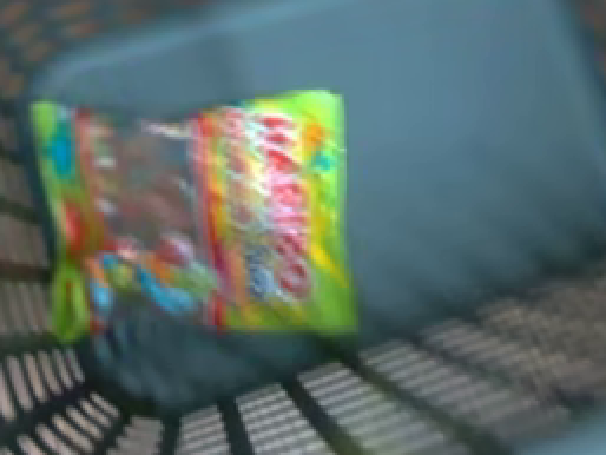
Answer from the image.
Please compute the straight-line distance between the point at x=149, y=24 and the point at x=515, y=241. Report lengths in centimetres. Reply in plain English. The point at x=515, y=241 lies at a distance from the point at x=149, y=24 of about 25.9 centimeters.
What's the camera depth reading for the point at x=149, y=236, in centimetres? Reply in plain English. The distance from the camera to the point at x=149, y=236 is 42.2 centimeters.
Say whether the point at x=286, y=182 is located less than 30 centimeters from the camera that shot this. No.
